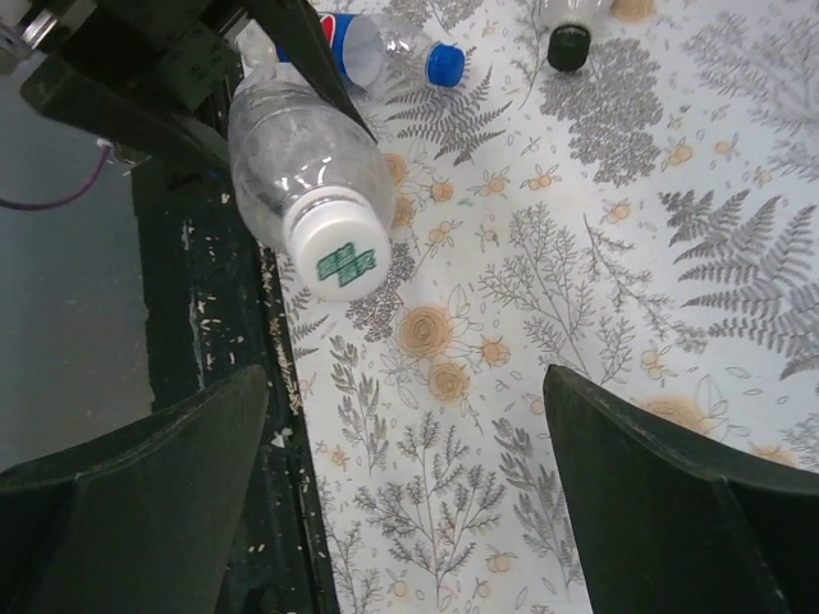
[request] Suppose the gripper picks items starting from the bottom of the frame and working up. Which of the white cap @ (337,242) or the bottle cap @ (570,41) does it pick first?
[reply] the white cap
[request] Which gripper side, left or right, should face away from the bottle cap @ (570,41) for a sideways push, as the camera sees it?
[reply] left
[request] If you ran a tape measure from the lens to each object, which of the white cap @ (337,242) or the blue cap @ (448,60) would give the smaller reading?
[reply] the white cap
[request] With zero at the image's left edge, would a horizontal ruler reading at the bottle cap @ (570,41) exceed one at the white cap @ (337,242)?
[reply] yes
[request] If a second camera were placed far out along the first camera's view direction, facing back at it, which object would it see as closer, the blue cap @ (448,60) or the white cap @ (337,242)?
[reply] the blue cap
